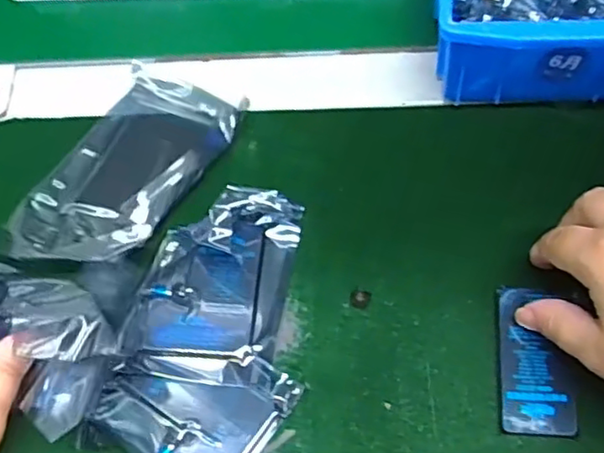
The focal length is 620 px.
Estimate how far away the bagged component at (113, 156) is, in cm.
35.8
